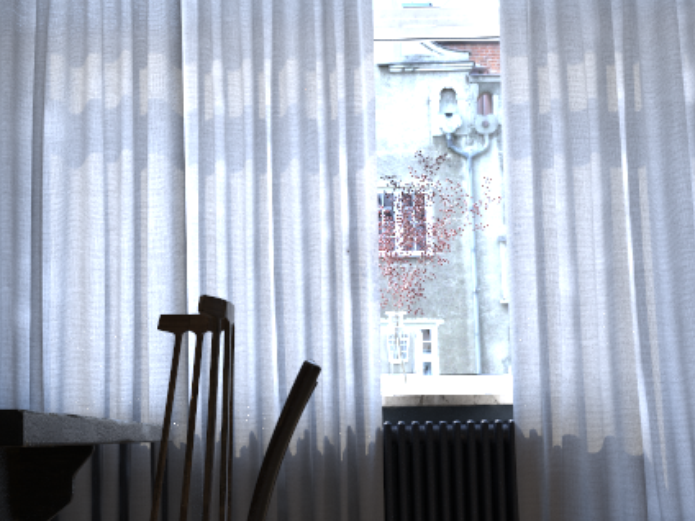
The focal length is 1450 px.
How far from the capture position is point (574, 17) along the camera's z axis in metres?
4.98

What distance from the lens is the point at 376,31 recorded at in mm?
5359

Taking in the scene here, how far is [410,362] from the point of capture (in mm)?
5006

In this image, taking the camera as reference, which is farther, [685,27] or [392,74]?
[392,74]

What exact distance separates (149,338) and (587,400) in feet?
4.80

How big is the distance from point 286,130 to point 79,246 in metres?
0.80

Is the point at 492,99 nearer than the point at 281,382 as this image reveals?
No

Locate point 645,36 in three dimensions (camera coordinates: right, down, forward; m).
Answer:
(1.01, -0.76, 5.03)

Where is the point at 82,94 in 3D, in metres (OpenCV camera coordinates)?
(-0.90, -0.57, 4.91)

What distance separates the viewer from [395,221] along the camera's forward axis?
16.2ft

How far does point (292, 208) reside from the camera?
193 inches

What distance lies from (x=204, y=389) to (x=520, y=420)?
1050 mm

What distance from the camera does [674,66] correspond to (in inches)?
196

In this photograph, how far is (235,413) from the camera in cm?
476

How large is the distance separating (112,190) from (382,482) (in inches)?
52.4

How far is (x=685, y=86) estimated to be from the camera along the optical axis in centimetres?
500

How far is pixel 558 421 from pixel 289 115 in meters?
1.36

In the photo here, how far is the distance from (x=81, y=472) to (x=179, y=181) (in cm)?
102

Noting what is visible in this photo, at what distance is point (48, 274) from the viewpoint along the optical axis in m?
4.87

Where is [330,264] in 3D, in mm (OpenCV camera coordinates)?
(-59, 14, 4855)
